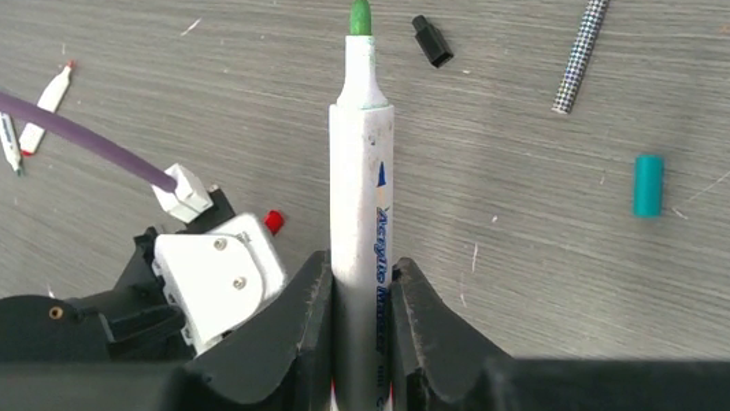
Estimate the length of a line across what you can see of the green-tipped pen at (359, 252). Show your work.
Real size: about 1.2 cm
Opposite edges: (330, 252), (391, 252)
Apparent size = 391 - 330 = 61 px
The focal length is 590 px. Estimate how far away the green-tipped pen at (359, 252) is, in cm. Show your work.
Distance from the camera = focal length * real size / apparent size = 590 * 1.2 / 61 = 11.6 cm
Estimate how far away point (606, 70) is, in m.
0.317
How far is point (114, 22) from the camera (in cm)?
55.0
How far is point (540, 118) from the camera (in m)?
0.333
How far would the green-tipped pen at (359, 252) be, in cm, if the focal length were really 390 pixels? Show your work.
Distance from the camera = focal length * real size / apparent size = 390 * 1.2 / 61 = 7.7 cm
